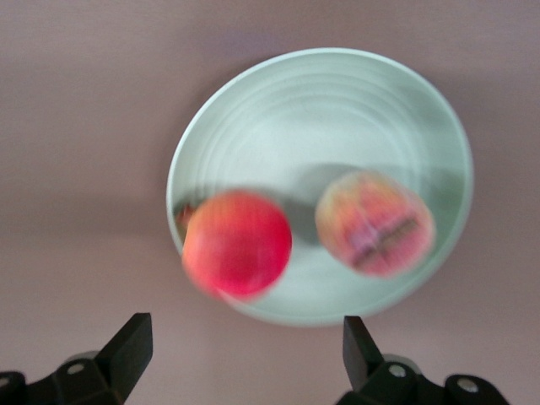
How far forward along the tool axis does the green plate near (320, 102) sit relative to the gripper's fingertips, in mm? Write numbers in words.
eighty-six millimetres

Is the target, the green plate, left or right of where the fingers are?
right

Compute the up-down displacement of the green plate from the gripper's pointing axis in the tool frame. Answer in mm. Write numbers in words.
up one hundred twenty-four millimetres

